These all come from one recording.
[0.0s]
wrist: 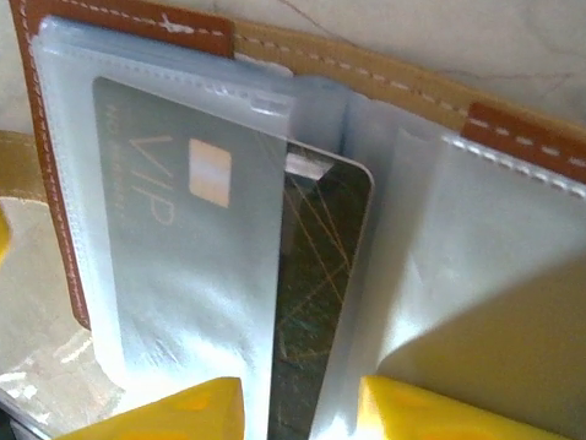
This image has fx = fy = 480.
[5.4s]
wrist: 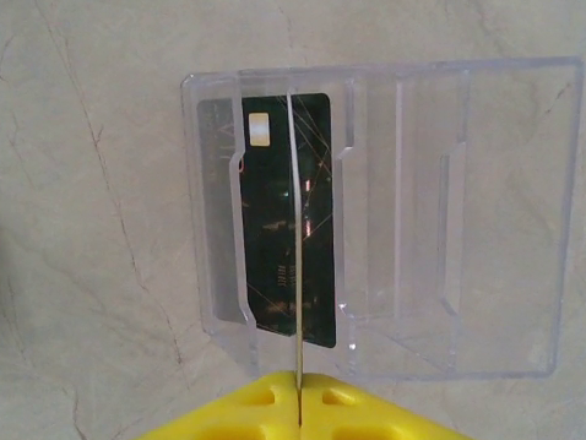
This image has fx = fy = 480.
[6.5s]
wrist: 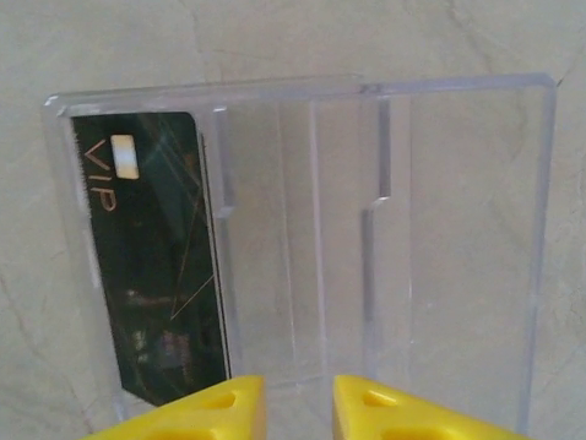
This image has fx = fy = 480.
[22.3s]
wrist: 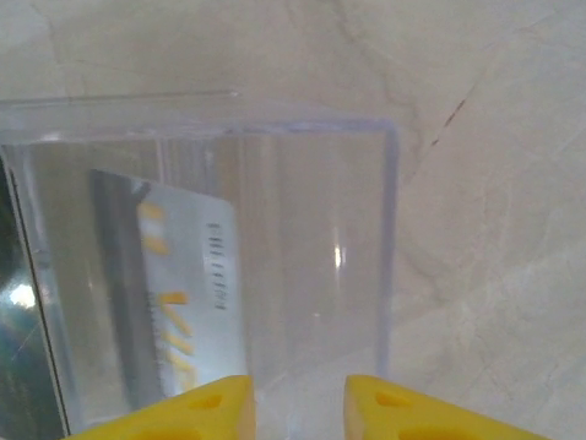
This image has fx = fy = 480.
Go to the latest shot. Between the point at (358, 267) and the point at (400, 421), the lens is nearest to the point at (400, 421).
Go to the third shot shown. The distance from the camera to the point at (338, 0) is 0.145 m.
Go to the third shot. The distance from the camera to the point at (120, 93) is 0.142 m.
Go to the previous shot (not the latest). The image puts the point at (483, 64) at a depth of 0.157 m.
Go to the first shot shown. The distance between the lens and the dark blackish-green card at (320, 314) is 0.085 m.
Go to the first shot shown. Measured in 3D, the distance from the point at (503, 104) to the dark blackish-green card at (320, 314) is 0.045 m.
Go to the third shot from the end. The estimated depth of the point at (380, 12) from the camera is 0.187 m.
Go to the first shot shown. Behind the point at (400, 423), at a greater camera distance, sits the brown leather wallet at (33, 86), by 0.040 m.
